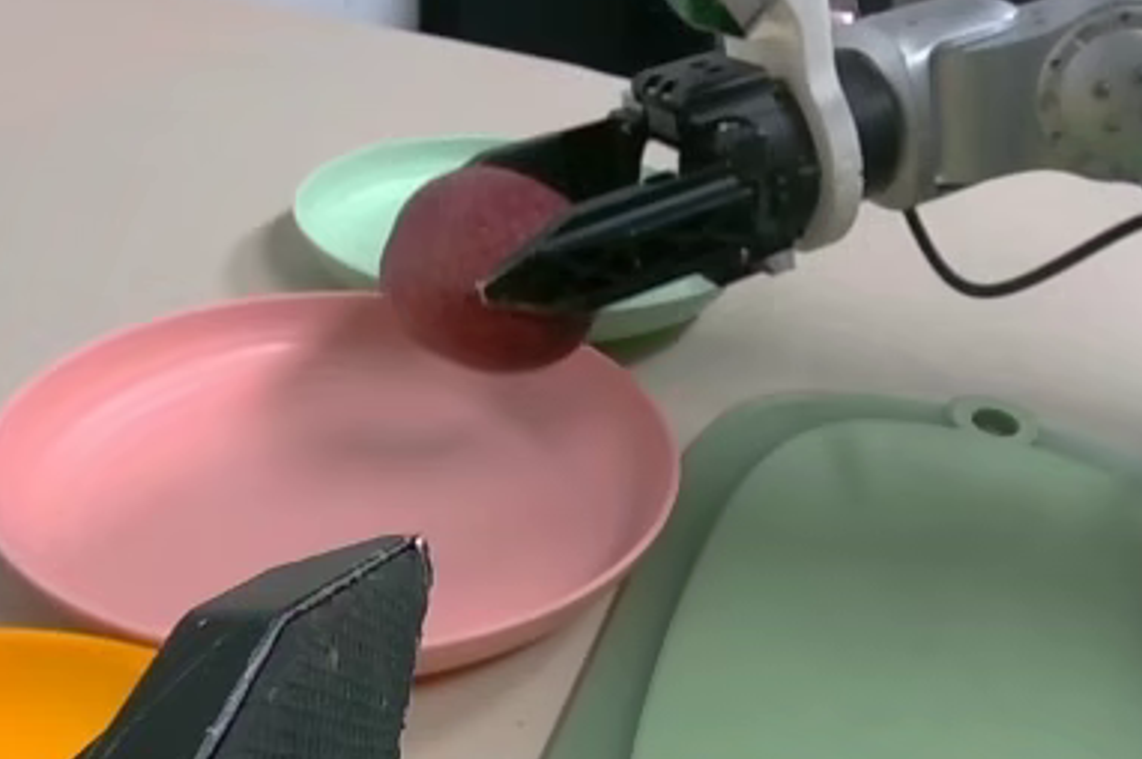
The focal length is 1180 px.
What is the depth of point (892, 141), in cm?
36.7
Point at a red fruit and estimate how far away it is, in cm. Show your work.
Location: (470, 219)
Edge pixels: (461, 167), (498, 373)
Size in the image = sqrt((498 - 461)^2 + (373 - 167)^2) = 209 px
Actual size ≈ 6.0 cm
Depth = focal length * actual size / size in the image = 1180 * 6.0 / 209 = 33.9 cm
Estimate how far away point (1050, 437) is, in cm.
44.9
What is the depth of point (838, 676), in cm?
31.5
